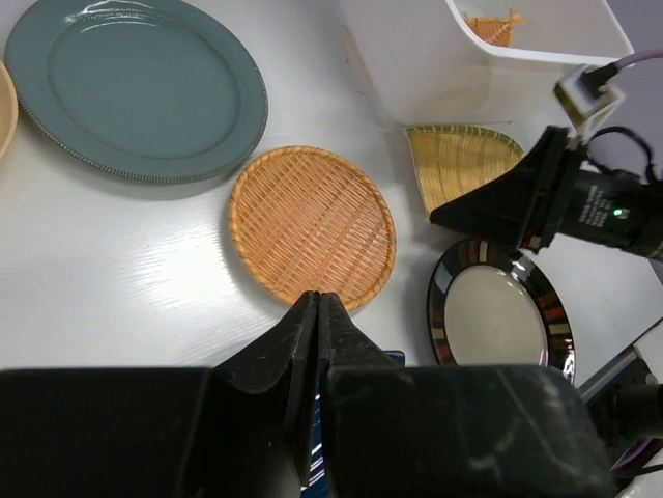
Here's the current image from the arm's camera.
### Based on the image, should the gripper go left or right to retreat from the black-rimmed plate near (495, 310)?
Left

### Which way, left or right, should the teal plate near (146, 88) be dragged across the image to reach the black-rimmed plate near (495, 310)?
Right

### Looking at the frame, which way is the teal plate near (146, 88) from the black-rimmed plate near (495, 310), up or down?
Up

